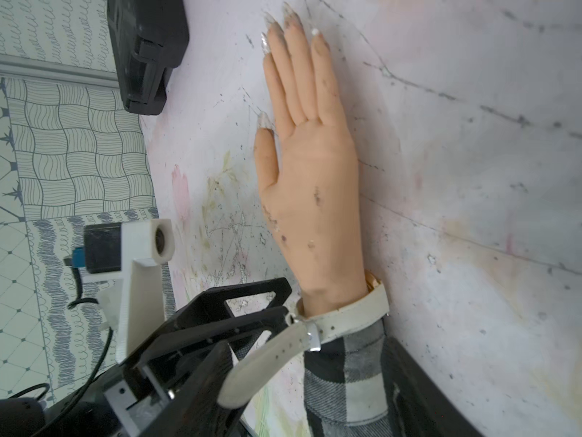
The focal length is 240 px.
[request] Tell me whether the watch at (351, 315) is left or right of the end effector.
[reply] right
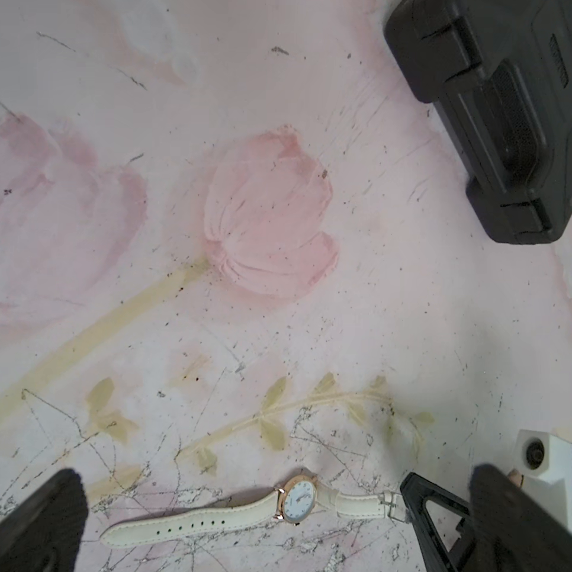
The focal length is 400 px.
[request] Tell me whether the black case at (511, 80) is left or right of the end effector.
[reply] right
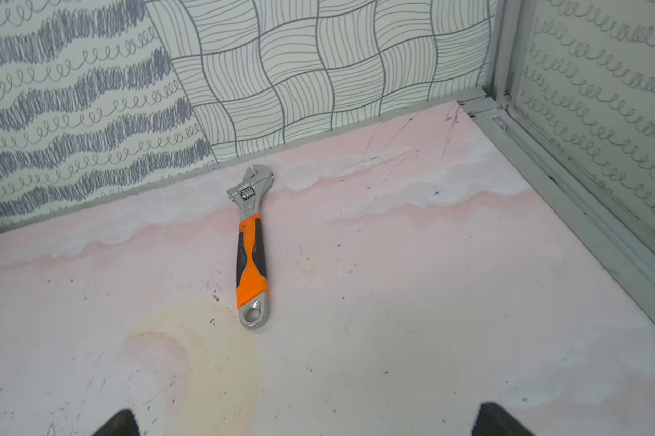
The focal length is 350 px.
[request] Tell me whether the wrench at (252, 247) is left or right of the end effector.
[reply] left
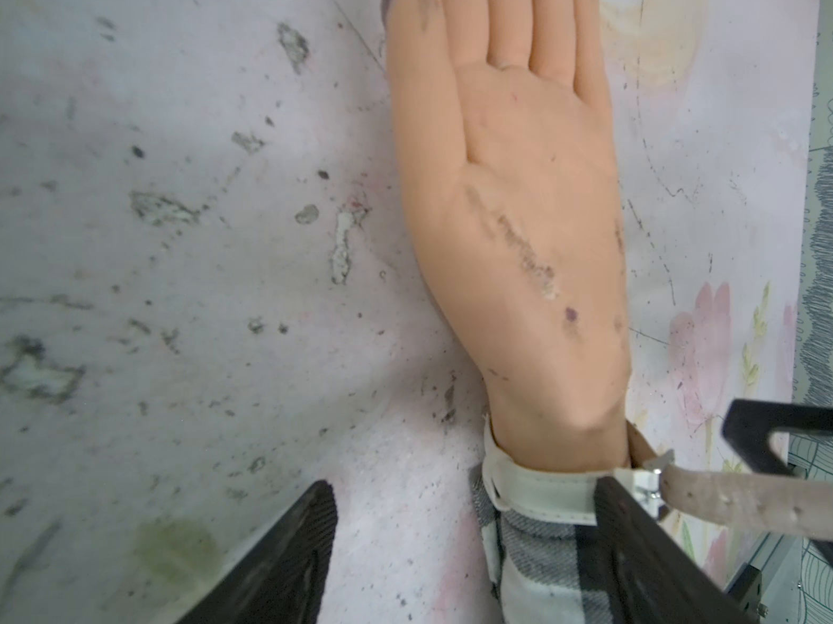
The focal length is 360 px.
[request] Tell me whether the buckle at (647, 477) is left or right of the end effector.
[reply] right
